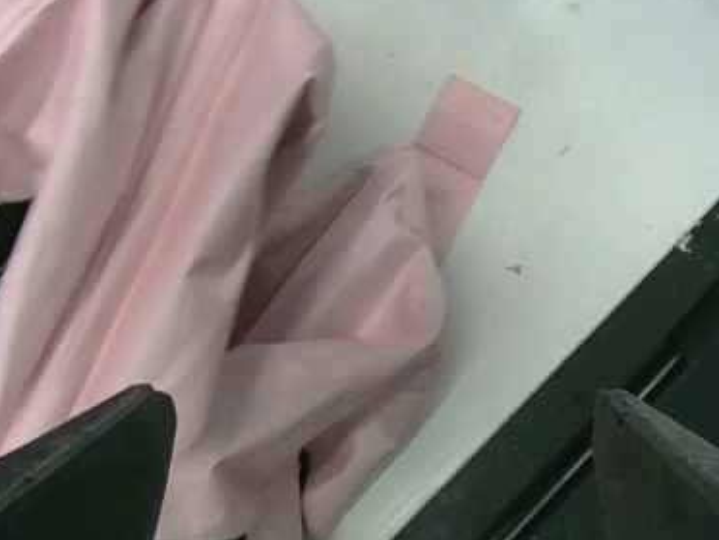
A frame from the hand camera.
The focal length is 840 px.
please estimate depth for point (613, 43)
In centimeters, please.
Roughly 32.8 centimetres.

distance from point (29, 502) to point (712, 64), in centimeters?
Roughly 31.0 centimetres.

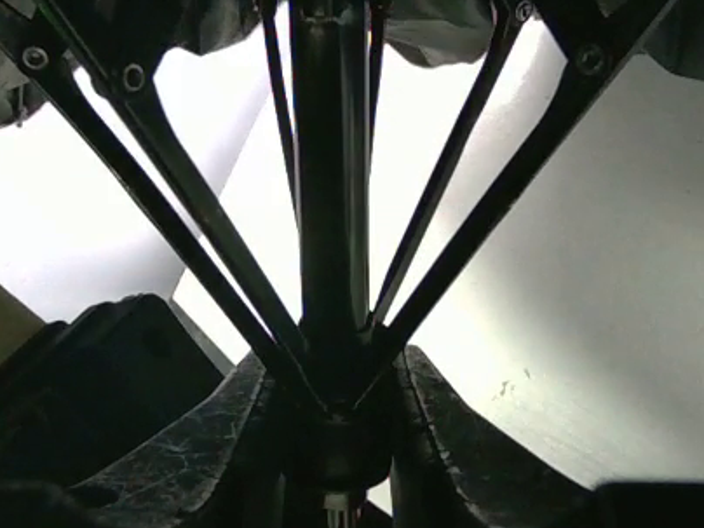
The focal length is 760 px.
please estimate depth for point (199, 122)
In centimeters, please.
Roughly 70.6 centimetres.

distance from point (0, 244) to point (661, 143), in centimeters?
Roughly 52.7 centimetres.

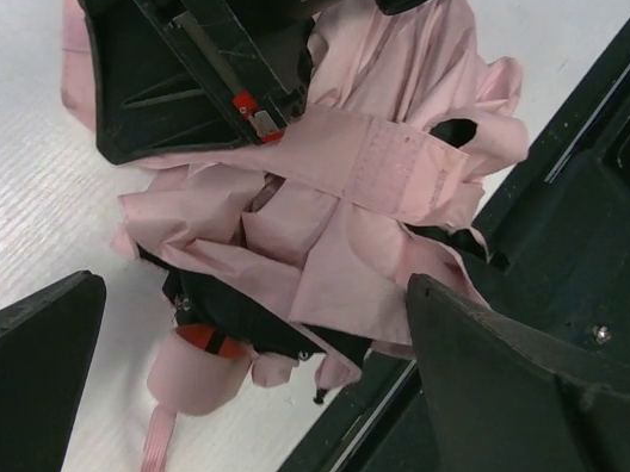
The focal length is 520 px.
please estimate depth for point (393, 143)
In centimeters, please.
Roughly 17.0 centimetres.

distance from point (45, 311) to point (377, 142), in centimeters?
Roughly 11.0 centimetres.

